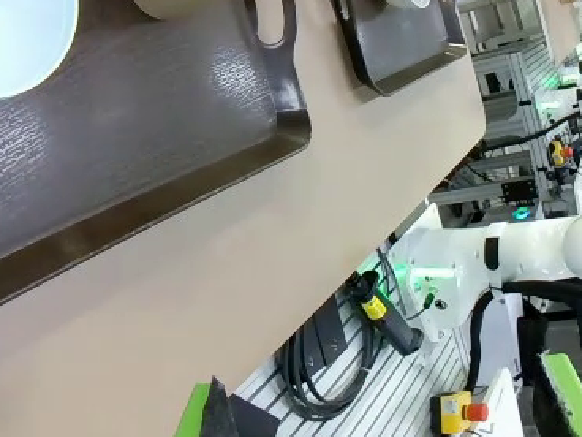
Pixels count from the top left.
I'm wondering how far the spot at pixel column 105, row 284 is from the spot at pixel column 579, row 198.
A) 223.2 centimetres B) 154.5 centimetres
A
Say the depth of the spot at pixel column 219, row 174.
A) 44.3 centimetres B) 26.9 centimetres C) 16.3 centimetres
A
Is the distance from the camera to the spot at pixel column 579, row 198 greater than the distance to the spot at pixel column 105, row 284?
A) No B) Yes
B
what is distance of the spot at pixel column 15, row 106 to the camera
A) 31.9 centimetres B) 19.5 centimetres
A
Estimate the camera's range to the spot at pixel column 226, row 173.
A) 21.3 centimetres B) 93.5 centimetres C) 44.6 centimetres D) 195.8 centimetres
C
Estimate the distance from the camera to the spot at pixel column 117, row 425.
A) 85.4 centimetres B) 36.1 centimetres C) 55.5 centimetres D) 131.5 centimetres
B
depth of the spot at pixel column 16, row 146
A) 31.9 centimetres B) 68.5 centimetres C) 14.8 centimetres D) 147.1 centimetres
A
